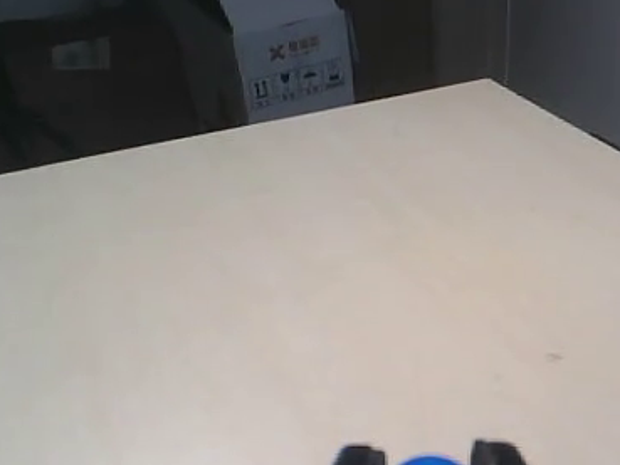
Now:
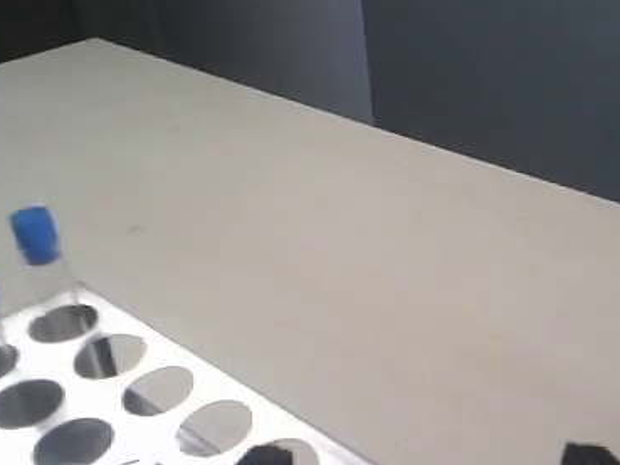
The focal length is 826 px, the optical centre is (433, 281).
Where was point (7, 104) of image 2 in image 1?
[408, 152]
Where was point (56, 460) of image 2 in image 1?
out of view
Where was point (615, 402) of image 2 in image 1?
out of view
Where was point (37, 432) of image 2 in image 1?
out of view
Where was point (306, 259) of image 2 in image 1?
out of view
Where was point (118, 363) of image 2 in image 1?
out of view
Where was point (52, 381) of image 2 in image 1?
out of view
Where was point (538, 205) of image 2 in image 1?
out of view
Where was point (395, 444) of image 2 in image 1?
out of view
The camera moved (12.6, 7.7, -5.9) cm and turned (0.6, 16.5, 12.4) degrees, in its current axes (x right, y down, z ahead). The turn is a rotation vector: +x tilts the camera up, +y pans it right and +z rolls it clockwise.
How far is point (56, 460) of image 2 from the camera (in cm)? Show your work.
In image 1: out of view, so can't triangulate
Depth by eye ≈ 22.0 cm
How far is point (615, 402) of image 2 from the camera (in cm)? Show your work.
In image 1: out of view, so can't triangulate
Depth by eye ≈ 34.8 cm
